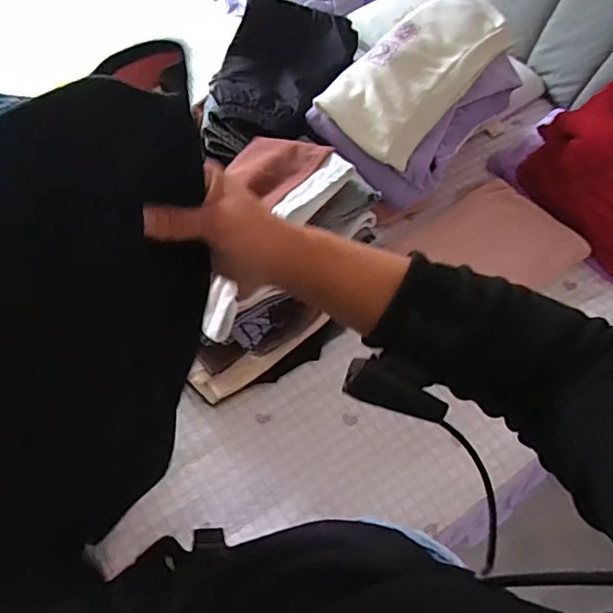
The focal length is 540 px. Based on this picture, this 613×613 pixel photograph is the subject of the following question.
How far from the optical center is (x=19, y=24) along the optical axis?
4.470ft

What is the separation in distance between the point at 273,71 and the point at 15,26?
78.2 cm

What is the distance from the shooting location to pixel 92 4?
1.444m

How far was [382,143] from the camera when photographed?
97.5cm

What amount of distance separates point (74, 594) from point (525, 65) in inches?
55.62

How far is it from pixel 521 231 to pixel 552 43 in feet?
1.770

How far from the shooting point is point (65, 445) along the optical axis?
45.8cm

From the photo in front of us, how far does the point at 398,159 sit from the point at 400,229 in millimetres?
189

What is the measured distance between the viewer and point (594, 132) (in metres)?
1.048

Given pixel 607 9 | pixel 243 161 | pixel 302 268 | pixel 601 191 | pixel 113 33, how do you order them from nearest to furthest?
pixel 302 268 → pixel 243 161 → pixel 601 191 → pixel 607 9 → pixel 113 33

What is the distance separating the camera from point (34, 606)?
1.353 ft

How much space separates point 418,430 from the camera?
94.8 centimetres

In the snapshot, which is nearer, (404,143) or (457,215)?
(404,143)

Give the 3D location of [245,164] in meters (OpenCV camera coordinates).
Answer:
(-0.108, -0.249, 0.925)

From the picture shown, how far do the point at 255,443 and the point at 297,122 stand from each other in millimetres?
592

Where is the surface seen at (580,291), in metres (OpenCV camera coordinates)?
(0.534, -0.031, 1.099)

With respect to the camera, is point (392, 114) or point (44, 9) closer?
point (392, 114)

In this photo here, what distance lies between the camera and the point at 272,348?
0.914m

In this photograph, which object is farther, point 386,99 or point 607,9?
point 607,9

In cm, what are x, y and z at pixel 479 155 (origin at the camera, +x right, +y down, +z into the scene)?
(39.5, -35.0, 126.0)

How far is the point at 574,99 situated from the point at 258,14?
30.34 inches

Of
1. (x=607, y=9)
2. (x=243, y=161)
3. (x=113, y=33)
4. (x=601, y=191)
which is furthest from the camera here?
(x=113, y=33)

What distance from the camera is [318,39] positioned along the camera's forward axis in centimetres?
112.3
